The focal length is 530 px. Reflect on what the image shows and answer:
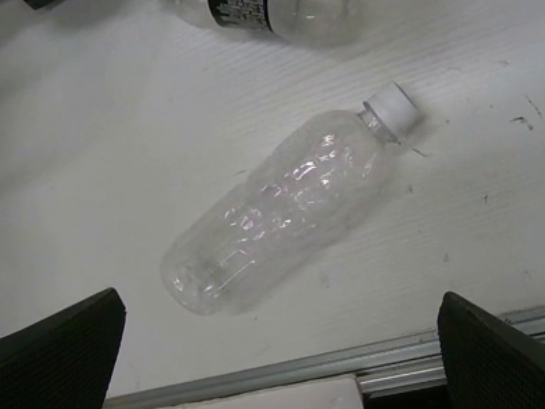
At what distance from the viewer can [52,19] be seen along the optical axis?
0.443 m

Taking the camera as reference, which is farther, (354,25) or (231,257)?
(231,257)

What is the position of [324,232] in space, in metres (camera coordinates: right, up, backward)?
(0.040, -0.021, -0.399)

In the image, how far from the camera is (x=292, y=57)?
385 millimetres

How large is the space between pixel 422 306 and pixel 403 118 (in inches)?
5.43

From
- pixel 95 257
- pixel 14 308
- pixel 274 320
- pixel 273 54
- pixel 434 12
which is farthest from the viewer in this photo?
pixel 14 308

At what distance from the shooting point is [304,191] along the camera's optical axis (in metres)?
0.399

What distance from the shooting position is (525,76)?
338 mm

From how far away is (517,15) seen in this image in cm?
33.4

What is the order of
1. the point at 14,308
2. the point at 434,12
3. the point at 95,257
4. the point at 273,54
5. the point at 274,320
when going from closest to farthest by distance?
the point at 434,12, the point at 273,54, the point at 274,320, the point at 95,257, the point at 14,308

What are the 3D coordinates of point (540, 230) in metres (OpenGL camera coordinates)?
(0.182, -0.018, -0.349)

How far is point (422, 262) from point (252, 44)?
20.0cm

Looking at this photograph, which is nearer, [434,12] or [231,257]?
[434,12]

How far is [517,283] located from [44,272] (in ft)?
1.322

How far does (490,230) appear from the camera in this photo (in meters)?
0.360

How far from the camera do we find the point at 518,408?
8.8 cm

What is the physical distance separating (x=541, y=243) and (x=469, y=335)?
272mm

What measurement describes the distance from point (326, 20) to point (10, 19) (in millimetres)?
275

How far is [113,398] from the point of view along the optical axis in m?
0.494

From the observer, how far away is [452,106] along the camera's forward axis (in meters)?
0.355

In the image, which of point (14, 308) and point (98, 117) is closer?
point (98, 117)

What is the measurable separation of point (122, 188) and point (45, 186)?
7.8 cm

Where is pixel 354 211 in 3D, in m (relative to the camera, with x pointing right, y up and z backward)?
(0.061, -0.006, -0.389)
